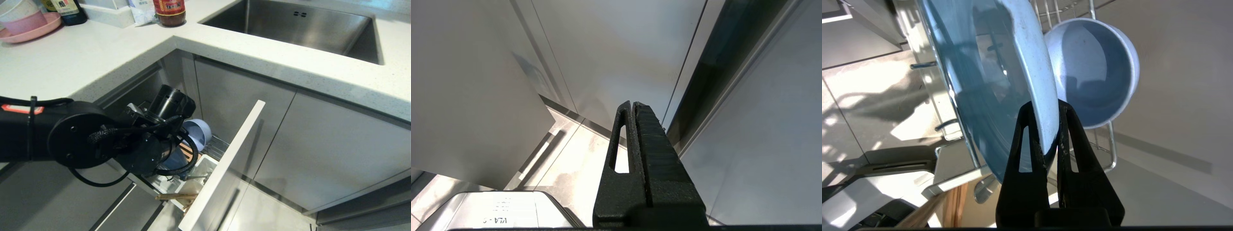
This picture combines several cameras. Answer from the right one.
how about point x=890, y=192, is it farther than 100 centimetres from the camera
No.
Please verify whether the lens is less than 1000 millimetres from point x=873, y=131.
Yes.
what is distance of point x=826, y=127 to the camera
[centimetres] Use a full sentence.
The z-distance from the camera to point x=826, y=127 is 64.4 centimetres.
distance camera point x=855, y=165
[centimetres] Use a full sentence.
The camera sees point x=855, y=165 at a depth of 68.2 centimetres.
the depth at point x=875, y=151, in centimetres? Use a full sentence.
Point x=875, y=151 sits 68.9 centimetres from the camera.
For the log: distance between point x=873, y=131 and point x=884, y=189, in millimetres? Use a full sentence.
Measured in 3D, the distance from point x=873, y=131 to point x=884, y=189 is 276 millimetres.
